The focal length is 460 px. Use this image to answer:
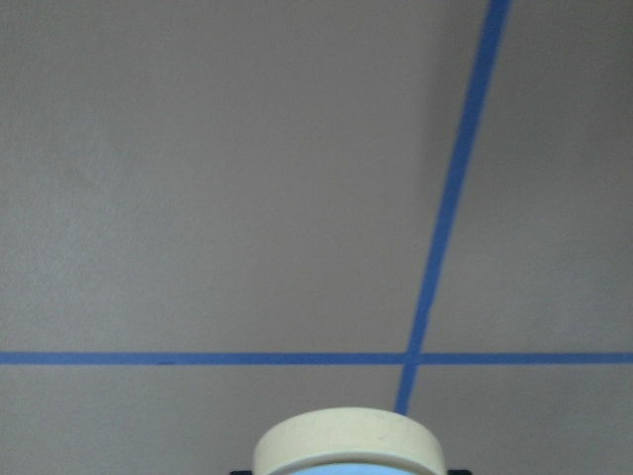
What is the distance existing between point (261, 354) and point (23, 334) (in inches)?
6.80

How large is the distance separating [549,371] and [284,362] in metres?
0.207

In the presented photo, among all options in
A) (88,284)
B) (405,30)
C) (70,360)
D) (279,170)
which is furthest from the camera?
(70,360)

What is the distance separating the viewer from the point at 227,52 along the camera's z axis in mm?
253

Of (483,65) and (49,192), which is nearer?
(483,65)

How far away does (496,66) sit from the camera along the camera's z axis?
0.849 ft

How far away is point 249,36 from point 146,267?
0.164m

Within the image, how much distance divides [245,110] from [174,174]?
0.060 meters

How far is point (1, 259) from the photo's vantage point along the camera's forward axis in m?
0.306

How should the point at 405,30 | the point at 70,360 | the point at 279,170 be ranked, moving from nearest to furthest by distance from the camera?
1. the point at 405,30
2. the point at 279,170
3. the point at 70,360

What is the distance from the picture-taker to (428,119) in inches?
10.68

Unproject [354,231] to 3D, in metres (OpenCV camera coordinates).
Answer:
(0.025, -0.006, 0.302)

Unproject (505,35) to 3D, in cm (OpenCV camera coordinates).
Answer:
(10.4, -11.2, 25.2)

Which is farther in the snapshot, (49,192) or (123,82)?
(49,192)

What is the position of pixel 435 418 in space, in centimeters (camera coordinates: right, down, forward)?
(9.8, 14.7, 37.7)

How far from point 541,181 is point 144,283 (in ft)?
0.888

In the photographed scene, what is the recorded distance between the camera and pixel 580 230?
305 millimetres

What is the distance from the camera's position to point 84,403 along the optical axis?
1.187 ft

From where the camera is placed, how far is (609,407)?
37.9 cm

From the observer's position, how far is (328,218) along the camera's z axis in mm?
298

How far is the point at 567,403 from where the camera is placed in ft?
1.230

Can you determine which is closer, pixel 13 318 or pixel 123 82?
pixel 123 82
